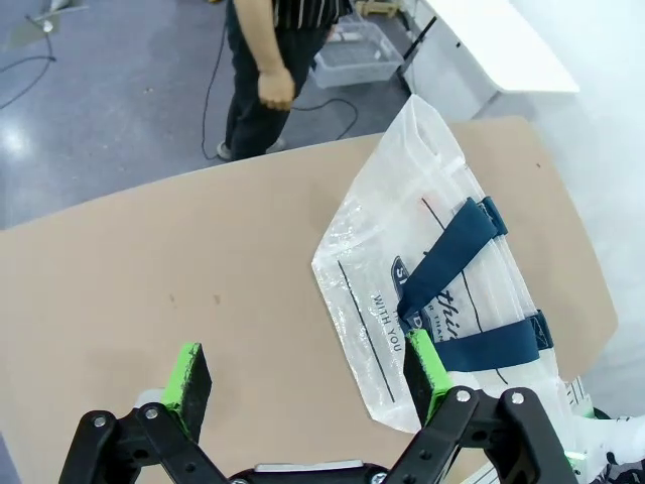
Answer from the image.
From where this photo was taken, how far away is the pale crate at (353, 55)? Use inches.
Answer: Depth: 77.3 in.
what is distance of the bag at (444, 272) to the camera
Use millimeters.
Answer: It's about 347 mm away.
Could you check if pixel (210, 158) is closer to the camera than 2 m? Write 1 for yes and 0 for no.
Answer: 1
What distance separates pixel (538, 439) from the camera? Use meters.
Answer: About 0.073 m from the camera.
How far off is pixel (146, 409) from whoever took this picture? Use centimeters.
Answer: Maybe 9.0 cm.
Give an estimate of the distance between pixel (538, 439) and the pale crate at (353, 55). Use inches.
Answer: I get 88.0 in.
